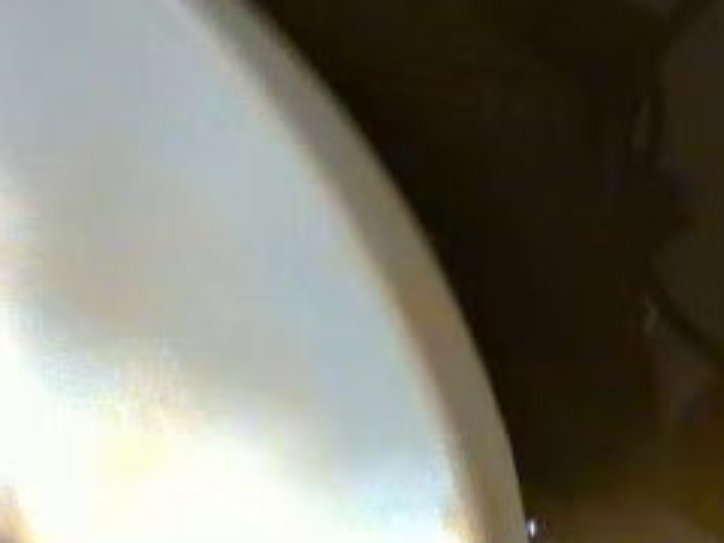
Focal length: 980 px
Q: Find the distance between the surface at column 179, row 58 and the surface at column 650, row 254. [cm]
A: That's roughly 5.7 centimetres.
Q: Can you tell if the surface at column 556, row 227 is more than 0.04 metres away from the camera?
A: yes
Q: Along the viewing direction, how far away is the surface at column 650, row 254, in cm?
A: That's 10.0 centimetres.
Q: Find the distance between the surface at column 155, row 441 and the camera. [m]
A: It's 0.141 metres away.
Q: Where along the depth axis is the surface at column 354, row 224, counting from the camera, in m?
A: I'd say 0.102 metres.
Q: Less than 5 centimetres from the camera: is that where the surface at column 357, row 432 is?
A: no
